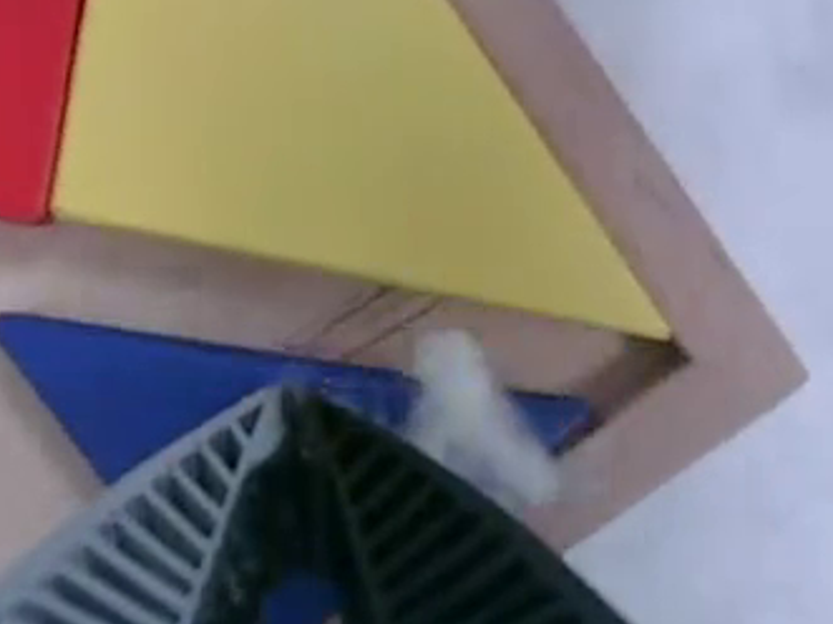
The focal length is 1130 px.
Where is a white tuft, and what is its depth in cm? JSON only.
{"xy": [474, 416], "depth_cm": 12.9}
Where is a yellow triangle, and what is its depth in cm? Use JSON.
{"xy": [288, 74], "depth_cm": 12.7}
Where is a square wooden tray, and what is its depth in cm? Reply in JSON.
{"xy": [570, 127], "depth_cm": 12.9}
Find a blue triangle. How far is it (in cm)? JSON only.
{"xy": [124, 371], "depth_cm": 13.1}
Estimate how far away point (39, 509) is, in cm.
13.2
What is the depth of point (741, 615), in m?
0.136
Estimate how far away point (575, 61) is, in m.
0.129
